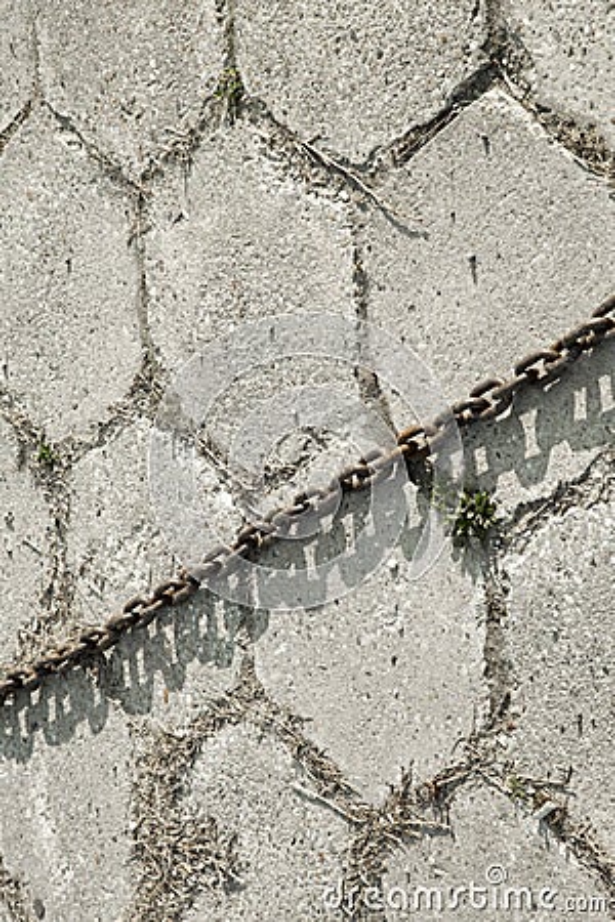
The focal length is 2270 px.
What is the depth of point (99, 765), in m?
1.783
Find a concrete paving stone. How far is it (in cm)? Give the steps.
Pixel: (247, 281)
Edges: (218, 134), (259, 470)
Apparent span = √((259 - 218)² + (470 - 134)²) = 338 px
Physical span ≈ 25.3 cm
Depth = focal length · physical span / apparent span = 2270 · 25.3 / 338 = 169.9 cm
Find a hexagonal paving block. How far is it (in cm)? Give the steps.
Pixel: (132, 570)
Edges: (93, 449), (189, 711)
Apparent span = √((189 - 93)² + (711 - 449)²) = 279 px
Physical span ≈ 21.7 cm
Depth = focal length · physical span / apparent span = 2270 · 21.7 / 279 = 176.6 cm
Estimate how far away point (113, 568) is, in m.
1.782
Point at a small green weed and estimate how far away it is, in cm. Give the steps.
Pixel: (474, 517)
Edges: (460, 543), (486, 492)
Apparent span = √((486 - 460)² + (543 - 492)²) = 57 px
Physical span ≈ 4.0 cm
Depth = focal length · physical span / apparent span = 2270 · 4.0 / 57 = 159.3 cm
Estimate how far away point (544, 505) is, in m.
1.531
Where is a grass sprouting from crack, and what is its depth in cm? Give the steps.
Pixel: (230, 93)
Edges: (230, 68), (232, 123)
Apparent span = √((232 - 230)² + (123 - 68)²) = 55 px
Physical span ≈ 4.1 cm
Depth = focal length · physical span / apparent span = 2270 · 4.1 / 55 = 169.2 cm
